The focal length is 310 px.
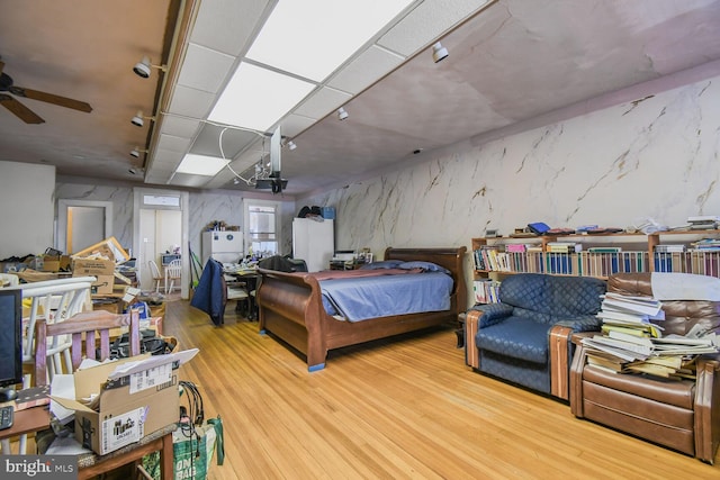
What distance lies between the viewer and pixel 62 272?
332 cm

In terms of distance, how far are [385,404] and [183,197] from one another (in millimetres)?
6727

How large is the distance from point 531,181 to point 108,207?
7.73 metres

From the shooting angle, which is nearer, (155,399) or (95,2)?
(155,399)

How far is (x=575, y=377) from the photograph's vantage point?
6.86 ft

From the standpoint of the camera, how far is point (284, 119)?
3.20 metres

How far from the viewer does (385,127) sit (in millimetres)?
3748

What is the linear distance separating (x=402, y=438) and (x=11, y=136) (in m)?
5.71

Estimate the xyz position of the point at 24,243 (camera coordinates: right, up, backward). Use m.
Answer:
(-5.40, -0.05, -4.92)

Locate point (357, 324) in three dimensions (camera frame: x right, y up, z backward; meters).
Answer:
(-0.03, -0.90, -3.27)

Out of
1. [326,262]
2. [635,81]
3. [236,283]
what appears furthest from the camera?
[326,262]

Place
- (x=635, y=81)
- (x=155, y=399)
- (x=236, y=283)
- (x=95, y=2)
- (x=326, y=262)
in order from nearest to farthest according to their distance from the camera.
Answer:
1. (x=155, y=399)
2. (x=95, y=2)
3. (x=635, y=81)
4. (x=236, y=283)
5. (x=326, y=262)

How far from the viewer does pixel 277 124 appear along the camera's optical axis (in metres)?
3.32

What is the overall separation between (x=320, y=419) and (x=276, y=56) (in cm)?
255

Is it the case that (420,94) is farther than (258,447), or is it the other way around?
(420,94)

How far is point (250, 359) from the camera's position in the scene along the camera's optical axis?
10.7 feet

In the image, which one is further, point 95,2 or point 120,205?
point 120,205

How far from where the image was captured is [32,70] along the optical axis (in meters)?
2.43

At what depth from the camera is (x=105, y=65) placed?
2.40 metres

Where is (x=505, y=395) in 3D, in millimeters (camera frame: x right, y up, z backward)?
(1145, -1220, -2404)

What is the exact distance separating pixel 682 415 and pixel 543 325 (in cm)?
109

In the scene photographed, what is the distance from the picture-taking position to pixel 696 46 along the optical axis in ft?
7.45

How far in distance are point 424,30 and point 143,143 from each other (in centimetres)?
415
